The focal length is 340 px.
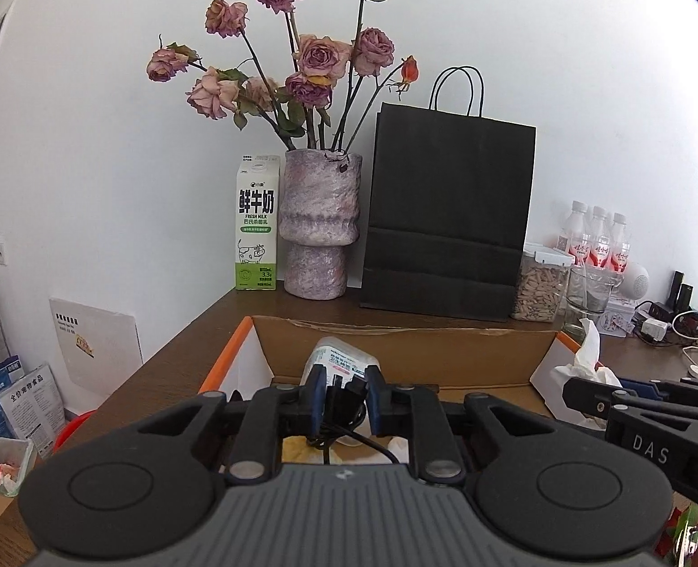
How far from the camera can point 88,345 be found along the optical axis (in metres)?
0.80

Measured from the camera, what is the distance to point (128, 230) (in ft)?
2.23

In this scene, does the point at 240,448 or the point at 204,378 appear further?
the point at 204,378

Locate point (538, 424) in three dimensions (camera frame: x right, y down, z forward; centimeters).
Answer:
(5.1, 3.7, 7.3)

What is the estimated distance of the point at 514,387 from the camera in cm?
33.6

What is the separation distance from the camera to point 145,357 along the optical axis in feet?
2.58

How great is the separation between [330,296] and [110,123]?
27.51 inches

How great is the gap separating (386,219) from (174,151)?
48.5 cm

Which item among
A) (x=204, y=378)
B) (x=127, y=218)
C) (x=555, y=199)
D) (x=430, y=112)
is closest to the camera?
(x=204, y=378)

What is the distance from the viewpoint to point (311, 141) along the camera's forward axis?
18.82 inches

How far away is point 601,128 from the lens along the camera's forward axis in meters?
0.51

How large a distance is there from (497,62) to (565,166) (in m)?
0.25

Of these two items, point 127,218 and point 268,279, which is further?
point 127,218

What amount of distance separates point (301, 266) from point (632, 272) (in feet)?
2.29

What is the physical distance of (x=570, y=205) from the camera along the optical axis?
0.57 meters

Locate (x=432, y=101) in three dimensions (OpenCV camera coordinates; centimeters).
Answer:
(15.1, -33.0, 53.2)

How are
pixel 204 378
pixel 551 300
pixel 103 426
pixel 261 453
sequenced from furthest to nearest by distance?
pixel 551 300, pixel 204 378, pixel 103 426, pixel 261 453

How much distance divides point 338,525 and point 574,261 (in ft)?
2.01

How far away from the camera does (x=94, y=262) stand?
717mm

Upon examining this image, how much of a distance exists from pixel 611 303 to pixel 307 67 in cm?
63.4

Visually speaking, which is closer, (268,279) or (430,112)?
(430,112)

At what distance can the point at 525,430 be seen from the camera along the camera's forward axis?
7.5 cm

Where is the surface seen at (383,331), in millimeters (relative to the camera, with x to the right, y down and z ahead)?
(33, 45, 314)
